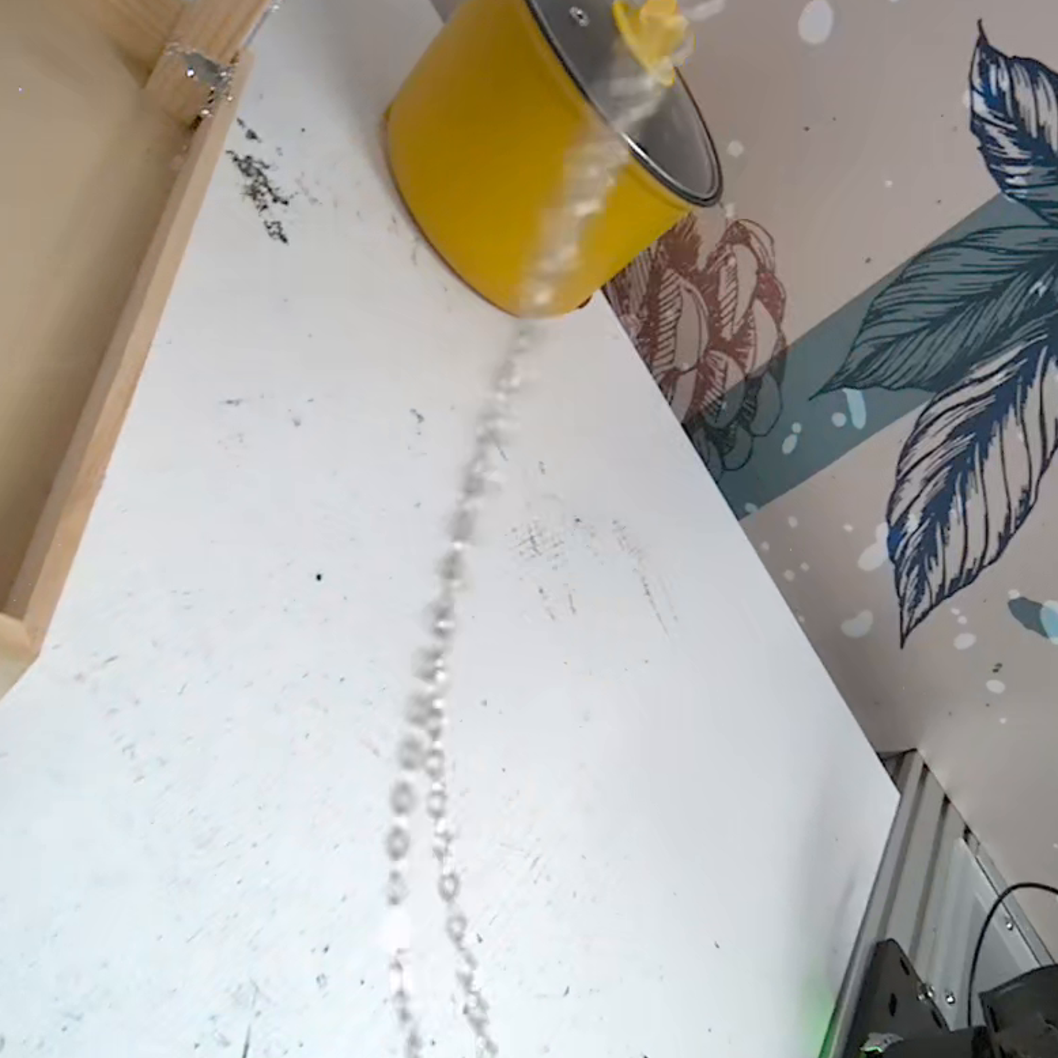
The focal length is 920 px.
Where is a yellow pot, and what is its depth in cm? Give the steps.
Location: (551, 152)
Endpoints: (425, 52), (683, 214)
Size in the image = √((683 − 425)² + (214 − 52)²) = 305 px
Actual size ≈ 15.8 cm
Distance from the camera = focal length × actual size ÷ size in the image = 920 × 15.8 ÷ 305 = 47.7 cm
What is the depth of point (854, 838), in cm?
59.2
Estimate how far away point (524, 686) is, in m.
0.422
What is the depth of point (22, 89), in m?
0.354
